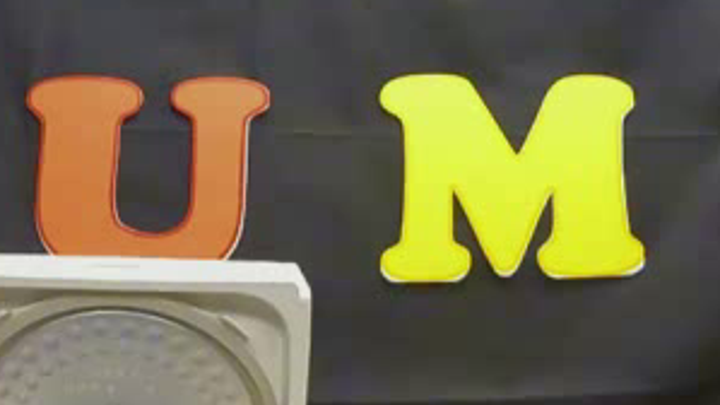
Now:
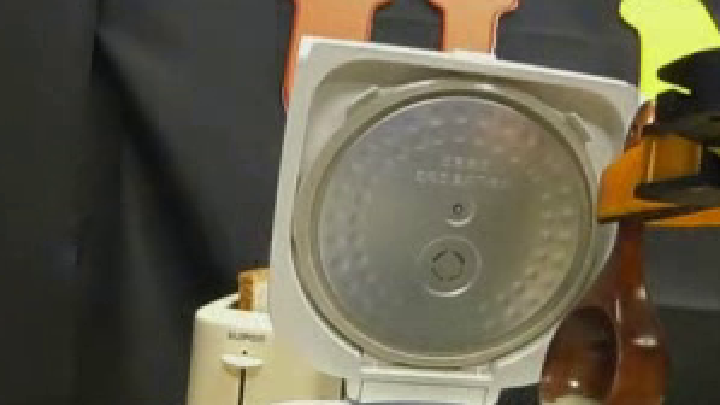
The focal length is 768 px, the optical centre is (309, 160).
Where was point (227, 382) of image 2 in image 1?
out of view
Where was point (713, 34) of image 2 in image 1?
[484, 113]
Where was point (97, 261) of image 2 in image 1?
out of view
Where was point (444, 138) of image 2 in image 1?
[83, 348]
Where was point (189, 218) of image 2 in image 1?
out of view
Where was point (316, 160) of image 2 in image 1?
out of view
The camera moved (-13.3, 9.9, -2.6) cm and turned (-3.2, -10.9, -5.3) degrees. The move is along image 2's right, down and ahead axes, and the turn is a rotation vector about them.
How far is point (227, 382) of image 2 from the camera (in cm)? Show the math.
Match in image 1: out of view, so can't triangulate
Depth by eye ≈ 64.3 cm
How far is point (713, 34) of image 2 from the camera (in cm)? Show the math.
Match in image 1: (484, 113)
Lens distortion: too large to triangulate
Depth by eye ≈ 89.5 cm
